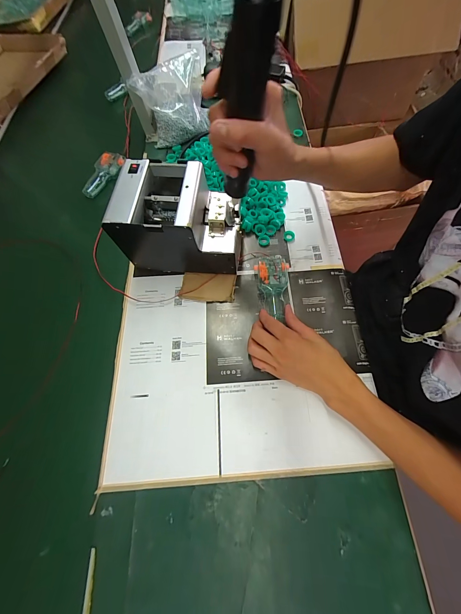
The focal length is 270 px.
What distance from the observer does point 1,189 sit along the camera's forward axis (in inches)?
25.94

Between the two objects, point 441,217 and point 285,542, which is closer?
point 441,217

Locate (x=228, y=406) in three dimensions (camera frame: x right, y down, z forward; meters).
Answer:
(-0.001, 0.139, 0.419)

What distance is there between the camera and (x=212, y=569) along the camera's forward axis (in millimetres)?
367

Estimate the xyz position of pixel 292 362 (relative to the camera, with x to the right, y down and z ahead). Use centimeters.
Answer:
(8.8, 7.2, 38.1)

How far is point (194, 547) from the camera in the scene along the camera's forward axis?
37.4 centimetres

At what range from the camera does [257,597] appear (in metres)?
0.357

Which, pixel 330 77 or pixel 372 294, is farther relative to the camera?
pixel 330 77

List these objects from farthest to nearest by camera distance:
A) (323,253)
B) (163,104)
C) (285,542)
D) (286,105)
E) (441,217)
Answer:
1. (286,105)
2. (163,104)
3. (323,253)
4. (285,542)
5. (441,217)

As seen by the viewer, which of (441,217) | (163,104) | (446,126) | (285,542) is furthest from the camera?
(163,104)

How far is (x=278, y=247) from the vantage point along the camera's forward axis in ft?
1.648

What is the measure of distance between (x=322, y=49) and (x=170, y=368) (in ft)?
3.764

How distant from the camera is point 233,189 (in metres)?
0.320

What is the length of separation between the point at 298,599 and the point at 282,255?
1.483 feet

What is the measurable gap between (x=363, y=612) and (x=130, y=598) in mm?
265

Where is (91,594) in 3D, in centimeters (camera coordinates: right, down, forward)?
(-15.9, 32.5, 37.0)

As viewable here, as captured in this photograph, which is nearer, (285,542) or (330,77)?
(285,542)

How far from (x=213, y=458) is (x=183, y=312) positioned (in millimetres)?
215

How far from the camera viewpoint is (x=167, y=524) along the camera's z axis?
383 millimetres

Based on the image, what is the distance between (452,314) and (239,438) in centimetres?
31.8

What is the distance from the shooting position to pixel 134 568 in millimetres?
374

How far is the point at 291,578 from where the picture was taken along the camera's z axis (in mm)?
361

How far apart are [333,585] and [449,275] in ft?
1.274
